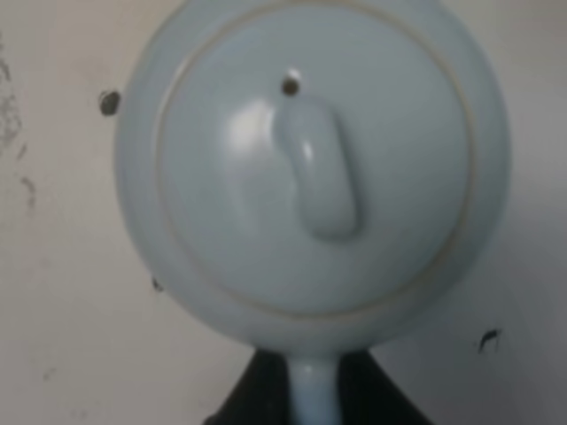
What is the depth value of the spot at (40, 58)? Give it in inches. Approximately 9.7 in.
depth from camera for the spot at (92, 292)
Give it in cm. Approximately 24.8 cm.
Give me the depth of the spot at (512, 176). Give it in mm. Approximately 243 mm.
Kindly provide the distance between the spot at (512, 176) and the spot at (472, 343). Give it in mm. Approximately 77 mm.
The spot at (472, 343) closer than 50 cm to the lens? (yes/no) Yes.
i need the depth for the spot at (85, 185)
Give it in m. Approximately 0.247 m.
